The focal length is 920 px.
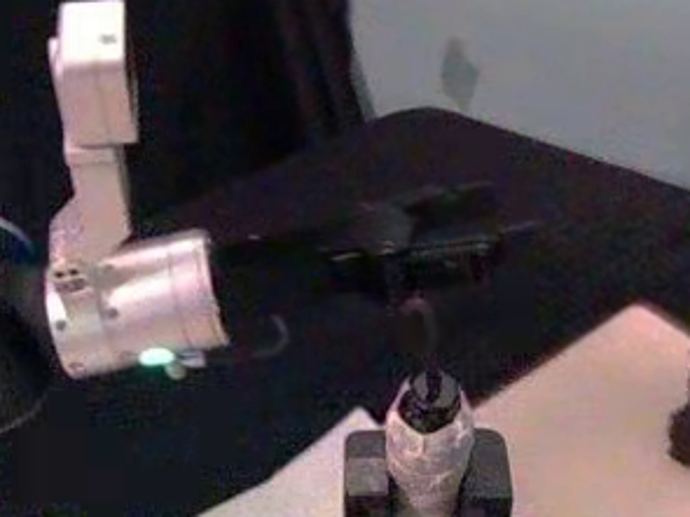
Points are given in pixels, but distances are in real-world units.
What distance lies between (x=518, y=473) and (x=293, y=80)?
67.3 cm

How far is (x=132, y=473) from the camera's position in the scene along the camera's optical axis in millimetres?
553

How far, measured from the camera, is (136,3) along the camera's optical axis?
0.954m

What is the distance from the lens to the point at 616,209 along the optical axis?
677mm

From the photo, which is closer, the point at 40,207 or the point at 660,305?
the point at 660,305

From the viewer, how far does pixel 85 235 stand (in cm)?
39.1

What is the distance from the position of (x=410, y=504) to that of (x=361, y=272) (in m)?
0.271

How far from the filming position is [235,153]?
1059 mm

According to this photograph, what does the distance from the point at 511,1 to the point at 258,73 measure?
0.370 meters

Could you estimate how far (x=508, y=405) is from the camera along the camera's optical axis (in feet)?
1.707

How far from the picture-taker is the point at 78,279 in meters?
0.406

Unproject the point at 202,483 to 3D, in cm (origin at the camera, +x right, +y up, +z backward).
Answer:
(-7.9, -12.4, -53.0)

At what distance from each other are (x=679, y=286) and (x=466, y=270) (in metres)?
0.231

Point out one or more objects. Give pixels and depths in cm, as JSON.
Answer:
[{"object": "grey end cap", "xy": [431, 443], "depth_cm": 14.6}]

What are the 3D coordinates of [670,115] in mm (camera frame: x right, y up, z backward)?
(242, 106, -669)

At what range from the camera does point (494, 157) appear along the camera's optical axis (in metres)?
0.814

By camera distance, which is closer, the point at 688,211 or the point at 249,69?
the point at 688,211

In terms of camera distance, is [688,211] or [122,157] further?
[688,211]
